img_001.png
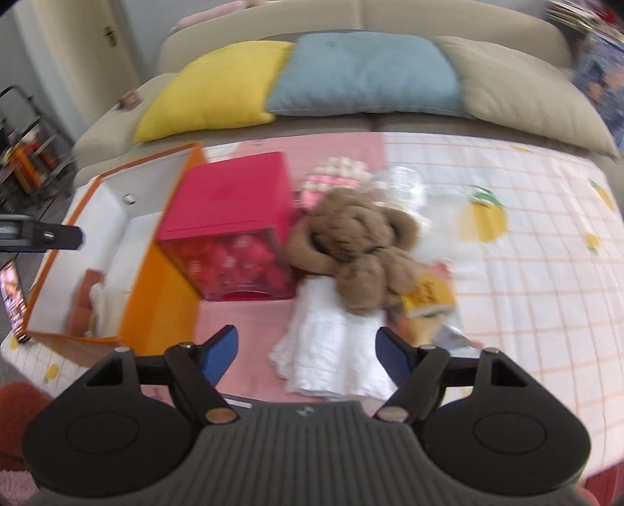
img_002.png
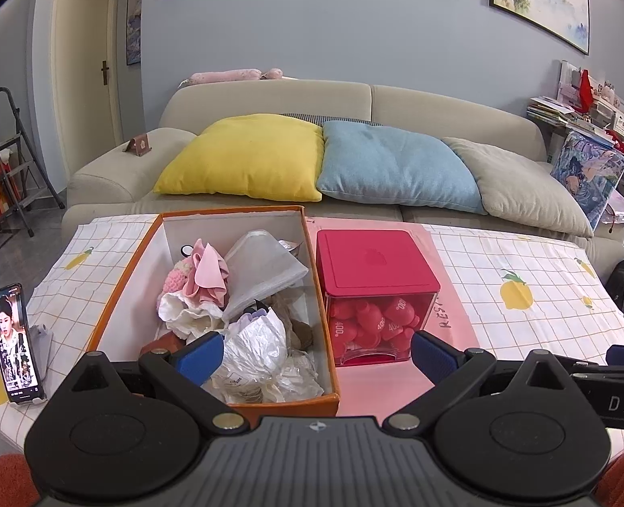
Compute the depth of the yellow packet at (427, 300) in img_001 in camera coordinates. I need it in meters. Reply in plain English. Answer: From the lens, the yellow packet at (427, 300) in img_001 is about 0.252 m away.
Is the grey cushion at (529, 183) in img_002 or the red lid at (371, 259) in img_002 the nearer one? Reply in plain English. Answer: Of the grey cushion at (529, 183) in img_002 and the red lid at (371, 259) in img_002, the camera is closer to the red lid.
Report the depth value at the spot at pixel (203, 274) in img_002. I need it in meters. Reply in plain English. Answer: Seen from the camera, the spot at pixel (203, 274) in img_002 lies at a depth of 0.306 m.
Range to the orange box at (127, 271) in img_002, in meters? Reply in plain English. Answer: The scene depth at the orange box at (127, 271) in img_002 is 0.282 m.
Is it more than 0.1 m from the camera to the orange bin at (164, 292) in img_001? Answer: yes
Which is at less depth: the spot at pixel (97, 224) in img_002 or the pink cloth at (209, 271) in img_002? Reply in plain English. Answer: Measured from the camera, the closer of the spot at pixel (97, 224) in img_002 and the pink cloth at (209, 271) in img_002 is the pink cloth at (209, 271) in img_002.
